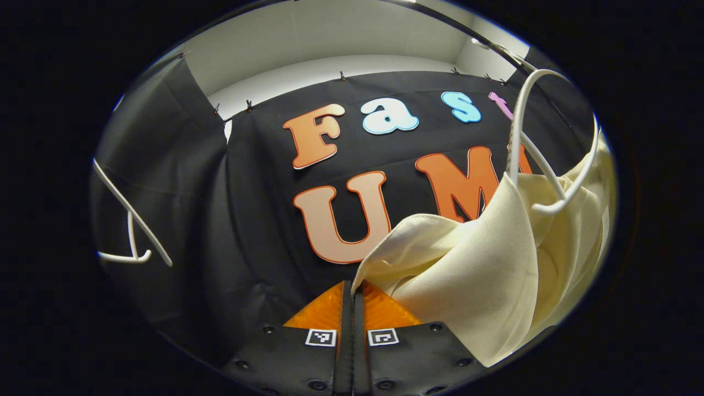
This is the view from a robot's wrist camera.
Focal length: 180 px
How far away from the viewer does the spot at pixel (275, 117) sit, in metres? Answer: 0.709
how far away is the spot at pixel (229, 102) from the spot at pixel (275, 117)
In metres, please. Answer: 0.626
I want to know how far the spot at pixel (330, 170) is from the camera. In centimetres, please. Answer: 60.6
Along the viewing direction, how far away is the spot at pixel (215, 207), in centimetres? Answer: 57.2
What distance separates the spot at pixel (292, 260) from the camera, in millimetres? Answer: 616
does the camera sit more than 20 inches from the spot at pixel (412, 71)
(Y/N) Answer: Y
